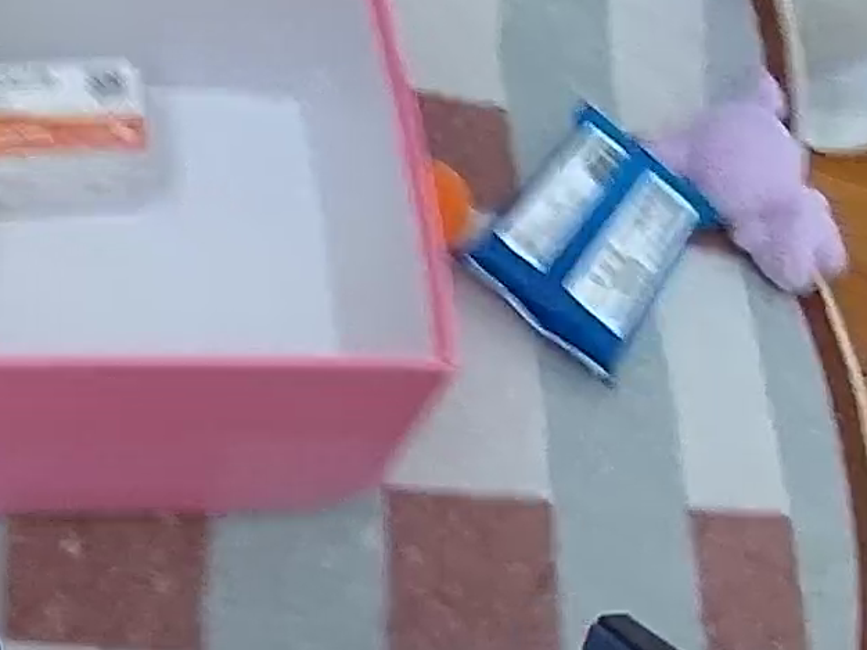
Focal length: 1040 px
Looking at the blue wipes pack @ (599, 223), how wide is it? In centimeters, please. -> 7.5 centimeters
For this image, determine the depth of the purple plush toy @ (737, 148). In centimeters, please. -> 46.3 centimeters
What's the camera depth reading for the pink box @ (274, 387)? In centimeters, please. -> 28.3 centimeters
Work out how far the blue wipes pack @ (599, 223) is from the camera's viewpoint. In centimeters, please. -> 43.9 centimeters
